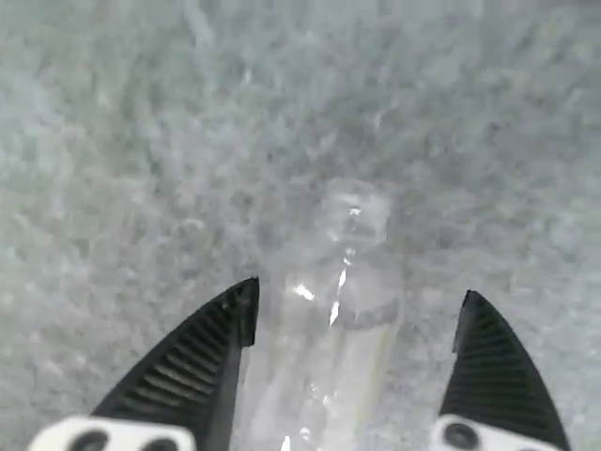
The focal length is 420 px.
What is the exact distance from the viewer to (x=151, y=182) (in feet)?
0.437

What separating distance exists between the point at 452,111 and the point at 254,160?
0.062 m

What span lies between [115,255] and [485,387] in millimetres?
117

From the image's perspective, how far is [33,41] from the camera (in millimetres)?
118

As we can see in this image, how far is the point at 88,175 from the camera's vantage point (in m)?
0.132

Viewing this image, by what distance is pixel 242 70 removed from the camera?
122 mm

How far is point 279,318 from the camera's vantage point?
5.65 inches

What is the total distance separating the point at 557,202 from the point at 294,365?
10.4 cm

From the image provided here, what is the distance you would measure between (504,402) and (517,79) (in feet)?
0.300

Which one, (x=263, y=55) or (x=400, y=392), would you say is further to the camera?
(x=400, y=392)

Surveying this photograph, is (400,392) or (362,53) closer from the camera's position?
(362,53)

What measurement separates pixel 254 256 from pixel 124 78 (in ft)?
0.218

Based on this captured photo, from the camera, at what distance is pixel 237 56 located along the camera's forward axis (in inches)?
4.76

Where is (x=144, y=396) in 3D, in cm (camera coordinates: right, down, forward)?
(-3.3, 3.4, 8.5)

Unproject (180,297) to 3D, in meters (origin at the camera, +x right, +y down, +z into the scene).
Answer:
(-0.045, 0.025, 0.148)

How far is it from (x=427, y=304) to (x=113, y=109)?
122mm

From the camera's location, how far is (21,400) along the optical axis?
0.530 ft

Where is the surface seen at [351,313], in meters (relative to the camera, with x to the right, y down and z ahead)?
(0.015, 0.031, 0.149)

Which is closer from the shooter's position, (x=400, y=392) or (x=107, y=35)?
(x=107, y=35)

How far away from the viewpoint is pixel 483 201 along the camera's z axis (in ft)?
0.457

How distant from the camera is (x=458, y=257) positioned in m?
0.147
